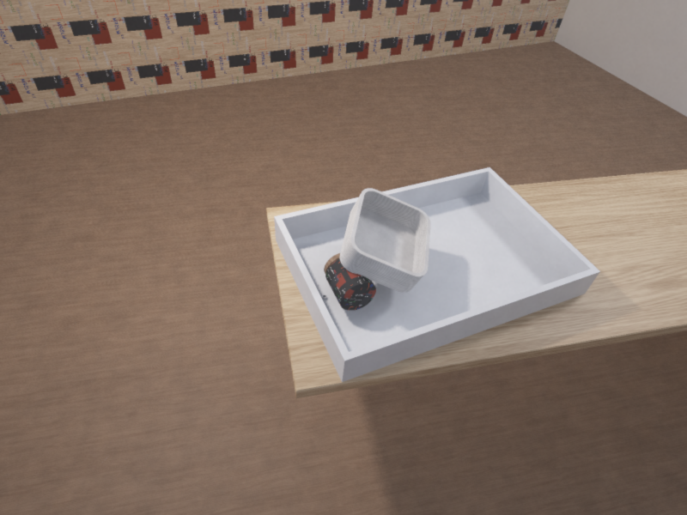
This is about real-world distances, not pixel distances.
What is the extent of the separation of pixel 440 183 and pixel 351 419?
775 mm

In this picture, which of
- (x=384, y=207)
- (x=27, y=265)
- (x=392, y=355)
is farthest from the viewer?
(x=27, y=265)

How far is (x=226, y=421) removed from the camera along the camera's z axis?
140.7cm

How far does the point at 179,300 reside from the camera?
5.617 ft

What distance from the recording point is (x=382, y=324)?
0.944 meters

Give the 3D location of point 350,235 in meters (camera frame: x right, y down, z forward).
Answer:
(0.014, -0.043, 0.910)

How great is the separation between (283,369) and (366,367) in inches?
29.61

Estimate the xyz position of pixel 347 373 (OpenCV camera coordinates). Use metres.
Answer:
(0.007, 0.211, 0.837)

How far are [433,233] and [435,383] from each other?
630 mm

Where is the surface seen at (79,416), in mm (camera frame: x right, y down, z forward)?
(-797, 481, 1390)

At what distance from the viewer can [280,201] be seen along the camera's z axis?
2144 millimetres

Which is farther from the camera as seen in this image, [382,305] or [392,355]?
[382,305]

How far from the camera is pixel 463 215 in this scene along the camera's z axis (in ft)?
3.939

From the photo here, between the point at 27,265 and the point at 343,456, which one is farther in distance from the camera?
the point at 27,265

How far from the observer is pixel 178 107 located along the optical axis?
8.745 ft

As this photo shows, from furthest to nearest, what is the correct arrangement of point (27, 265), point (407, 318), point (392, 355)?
point (27, 265), point (407, 318), point (392, 355)

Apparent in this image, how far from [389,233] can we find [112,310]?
3.782ft

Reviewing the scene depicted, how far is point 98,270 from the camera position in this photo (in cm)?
178.7

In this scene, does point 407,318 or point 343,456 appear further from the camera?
point 343,456

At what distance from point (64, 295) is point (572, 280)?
5.496ft

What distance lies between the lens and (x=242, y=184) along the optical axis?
221.0cm

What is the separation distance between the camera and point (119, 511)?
1.222 meters

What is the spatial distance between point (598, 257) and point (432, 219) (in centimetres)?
41.3
